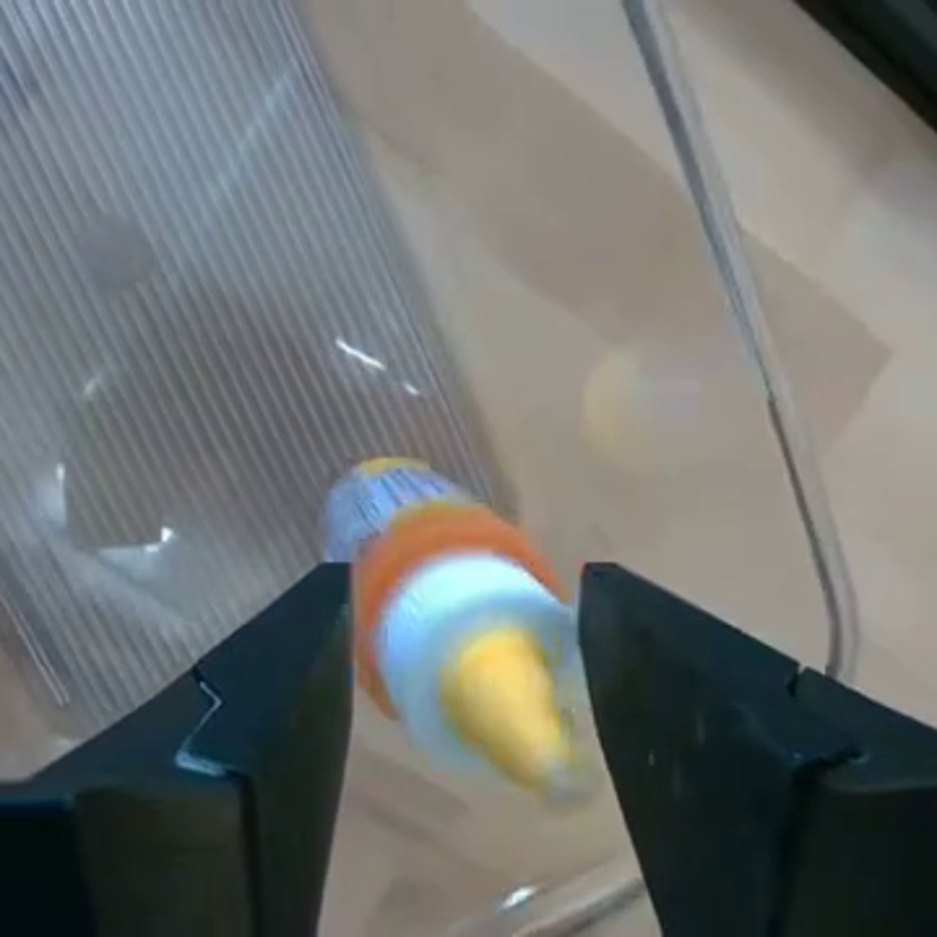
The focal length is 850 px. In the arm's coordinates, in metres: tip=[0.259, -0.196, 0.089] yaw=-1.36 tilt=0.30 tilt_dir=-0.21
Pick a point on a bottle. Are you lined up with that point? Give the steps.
Bottle: at (448, 612)
Spot straight below the gripper: (488, 610)
Gap right in the image ~ -0.005 m
Gap up in the image ~ 0.000 m
Image right, in the arm's axes = (cos(yaw), sin(yaw)) = (cos(-1.36), sin(-1.36)) = (0.209, -0.978)
Image up, in the arm's axes = (-sin(yaw), cos(yaw)) = (0.978, 0.209)
Move = gap right * image right + gap up * image up = -0.005 * (0.209, -0.978) + 0.000 * (0.978, 0.209) = (-0.001, 0.005) m
Target = tip + move = (0.259, -0.196) + (-0.001, 0.005) = (0.258, -0.191) m
Length of the move = sqrt((-0.001)**2 + 0.005**2) = 0.005 m
Lined up (within 0.02 m)? 0.005 < 0.02, so yes
